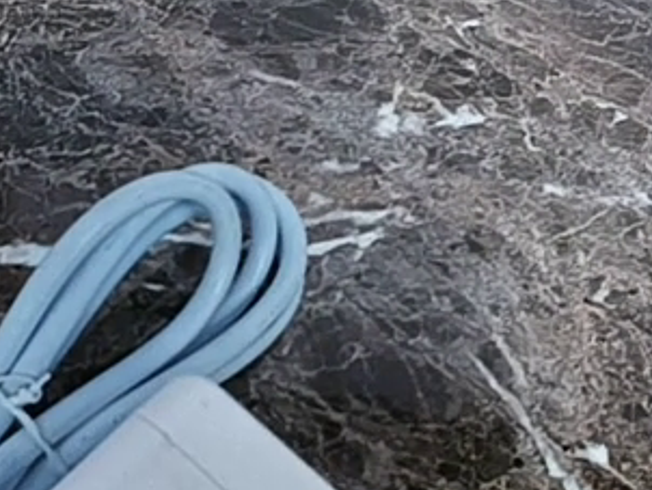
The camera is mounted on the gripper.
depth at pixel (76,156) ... 22.0 cm.
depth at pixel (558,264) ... 23.8 cm.
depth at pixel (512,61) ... 28.8 cm.
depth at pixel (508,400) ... 20.8 cm.
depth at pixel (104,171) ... 21.9 cm.
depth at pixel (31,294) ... 15.4 cm.
